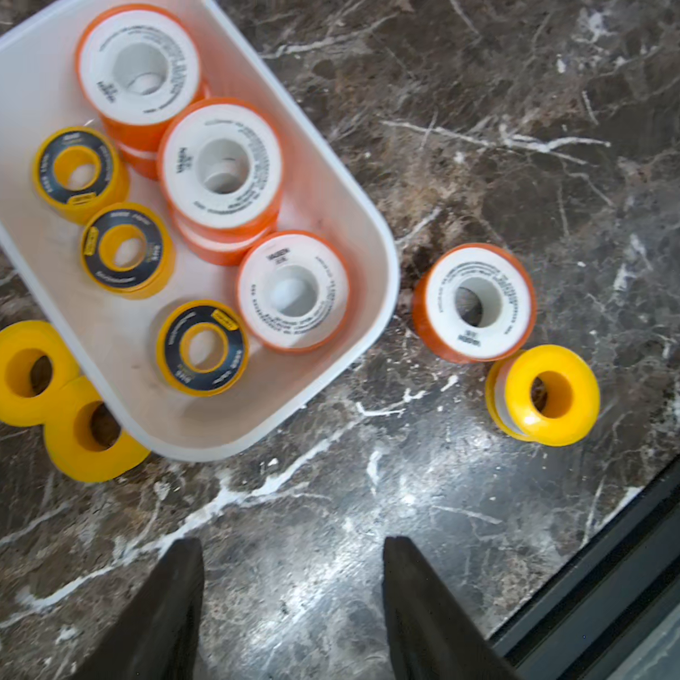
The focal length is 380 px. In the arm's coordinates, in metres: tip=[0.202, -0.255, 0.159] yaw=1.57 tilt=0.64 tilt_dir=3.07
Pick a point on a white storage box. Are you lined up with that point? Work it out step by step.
White storage box: at (12, 97)
Where the gripper would land, going straight down: (278, 465)
Gap right in the picture: about -0.157 m
Gap up in the picture: about 0.202 m
Picture right, in the arm's axes = (cos(yaw), sin(yaw)) = (cos(1.57), sin(1.57)) = (0.001, 1.000)
Picture up, in the arm's axes = (-sin(yaw), cos(yaw)) = (-1.000, 0.001)
Move = gap right * picture right + gap up * picture up = -0.157 * (0.001, 1.000) + 0.202 * (-1.000, 0.001) = (-0.202, -0.157) m
Target = tip + move = (0.202, -0.255) + (-0.202, -0.157) = (0.000, -0.412) m
Distance to move = sqrt((-0.202)^2 + (-0.157)^2) = 0.256 m
Lined up (within 0.02 m)? 0.256 >= 0.02, so no
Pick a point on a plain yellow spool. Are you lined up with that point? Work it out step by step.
Plain yellow spool: at (92, 463)
Where the gripper would land, going straight down: (278, 465)
Gap right in the picture: about -0.106 m
Gap up in the picture: about 0.005 m
Picture right, in the arm's axes = (cos(yaw), sin(yaw)) = (cos(1.57), sin(1.57)) = (0.001, 1.000)
Picture up, in the arm's axes = (-sin(yaw), cos(yaw)) = (-1.000, 0.001)
Move = gap right * picture right + gap up * picture up = -0.106 * (0.001, 1.000) + 0.005 * (-1.000, 0.001) = (-0.005, -0.106) m
Target = tip + move = (0.202, -0.255) + (-0.005, -0.106) = (0.197, -0.361) m
Distance to move = sqrt((-0.005)^2 + (-0.106)^2) = 0.106 m
Lined up (within 0.02 m)? 0.106 >= 0.02, so no
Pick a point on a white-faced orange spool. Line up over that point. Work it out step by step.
White-faced orange spool: at (481, 270)
Where the gripper would land, going straight down: (278, 465)
Gap right in the picture: about 0.130 m
Gap up in the picture: about 0.114 m
Picture right, in the arm's axes = (cos(yaw), sin(yaw)) = (cos(1.57), sin(1.57)) = (0.001, 1.000)
Picture up, in the arm's axes = (-sin(yaw), cos(yaw)) = (-1.000, 0.001)
Move = gap right * picture right + gap up * picture up = 0.130 * (0.001, 1.000) + 0.114 * (-1.000, 0.001) = (-0.114, 0.130) m
Target = tip + move = (0.202, -0.255) + (-0.114, 0.130) = (0.088, -0.125) m
Distance to move = sqrt((-0.114)^2 + 0.130^2) = 0.173 m
Lined up before the move (within 0.02 m)? 0.173 >= 0.02, so no
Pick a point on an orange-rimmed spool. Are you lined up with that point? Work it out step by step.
Orange-rimmed spool: at (137, 46)
Where the gripper would land, going straight down: (278, 465)
Gap right in the picture: about -0.084 m
Gap up in the picture: about 0.230 m
Picture right, in the arm's axes = (cos(yaw), sin(yaw)) = (cos(1.57), sin(1.57)) = (0.001, 1.000)
Picture up, in the arm's axes = (-sin(yaw), cos(yaw)) = (-1.000, 0.001)
Move = gap right * picture right + gap up * picture up = -0.084 * (0.001, 1.000) + 0.230 * (-1.000, 0.001) = (-0.230, -0.084) m
Target = tip + move = (0.202, -0.255) + (-0.230, -0.084) = (-0.028, -0.339) m
Distance to move = sqrt((-0.230)^2 + (-0.084)^2) = 0.245 m
Lined up (within 0.02 m)? 0.245 >= 0.02, so no
